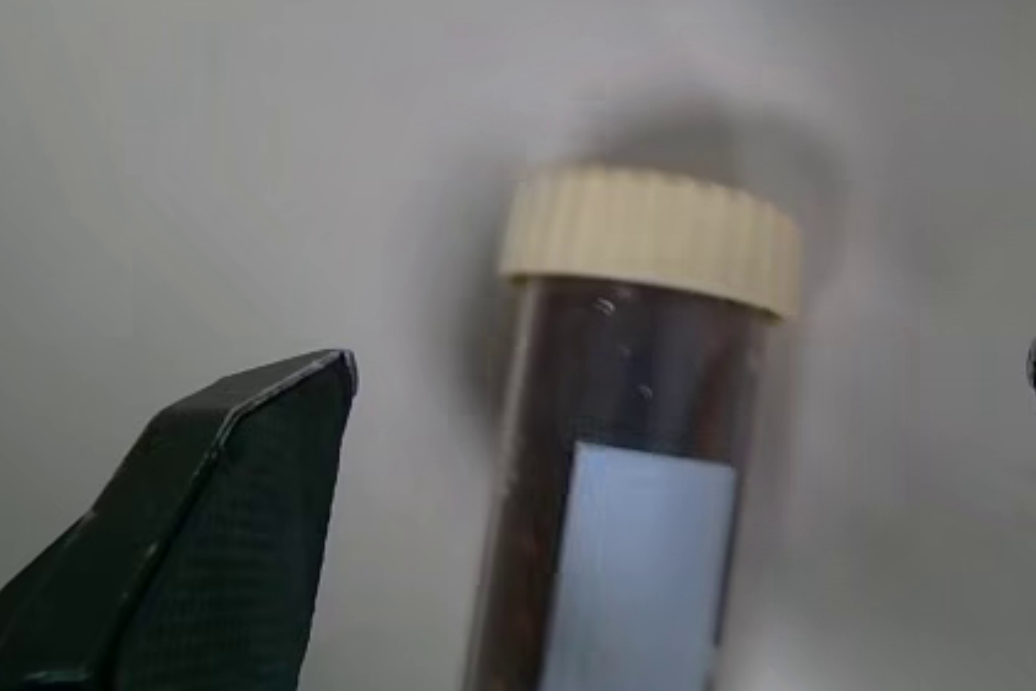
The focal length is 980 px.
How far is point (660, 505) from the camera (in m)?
0.103
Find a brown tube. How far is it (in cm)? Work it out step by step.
Location: (606, 566)
Edges: (494, 524), (726, 550)
Apparent span = √((726 - 494)² + (550 - 524)²) = 233 px
Real span ≈ 2.5 cm
Distance from the camera = focal length · real span / apparent span = 980 · 2.5 / 233 = 10.5 cm
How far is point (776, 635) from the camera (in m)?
0.113
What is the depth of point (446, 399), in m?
0.121
